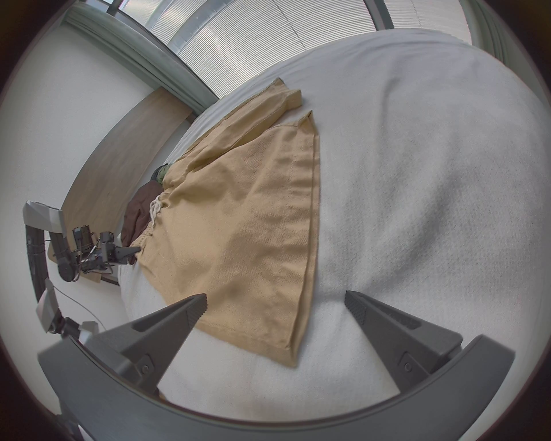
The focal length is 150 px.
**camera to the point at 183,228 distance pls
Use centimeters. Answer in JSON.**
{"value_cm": 19.9}

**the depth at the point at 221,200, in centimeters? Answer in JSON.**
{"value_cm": 18.9}

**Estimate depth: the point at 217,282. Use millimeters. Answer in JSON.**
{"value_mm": 125}

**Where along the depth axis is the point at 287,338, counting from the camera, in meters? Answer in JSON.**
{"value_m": 0.078}

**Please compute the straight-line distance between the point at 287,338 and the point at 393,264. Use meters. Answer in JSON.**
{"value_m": 0.076}

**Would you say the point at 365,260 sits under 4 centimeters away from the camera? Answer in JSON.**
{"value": false}

